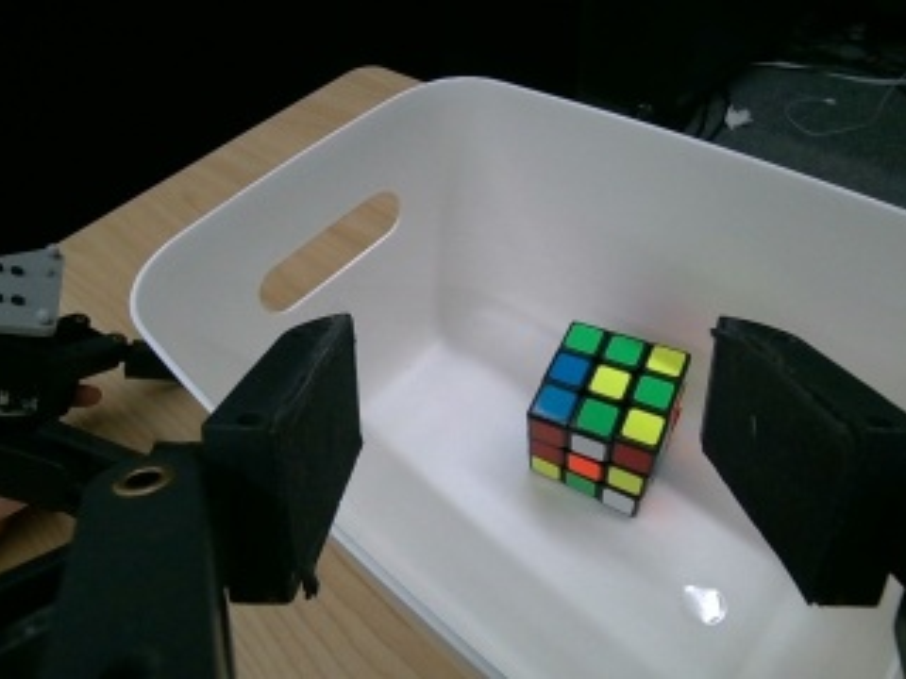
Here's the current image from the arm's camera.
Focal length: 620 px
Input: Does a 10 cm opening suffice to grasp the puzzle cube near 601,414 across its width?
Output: yes
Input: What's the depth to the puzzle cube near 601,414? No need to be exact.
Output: 26 cm
